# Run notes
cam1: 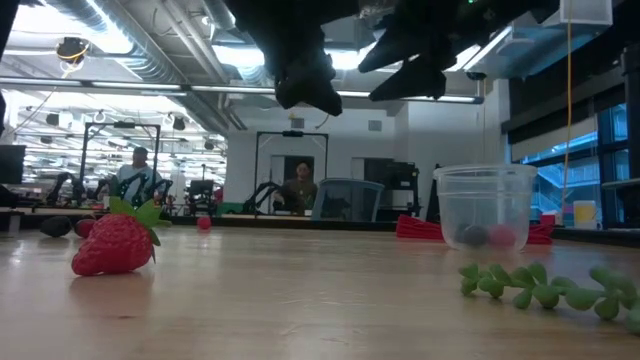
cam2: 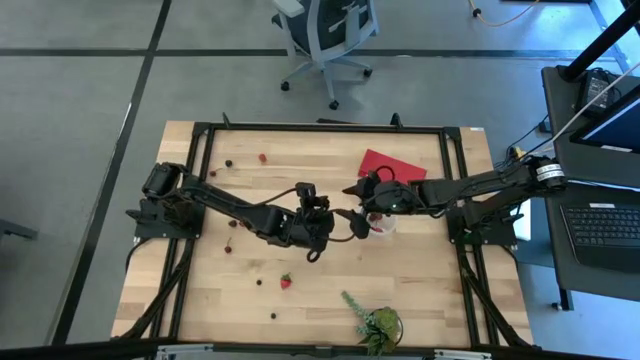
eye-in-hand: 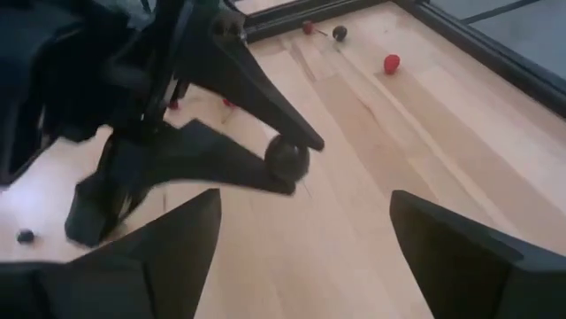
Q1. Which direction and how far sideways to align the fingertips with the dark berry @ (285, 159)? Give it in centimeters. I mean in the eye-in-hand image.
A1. 1.0 centimetres left

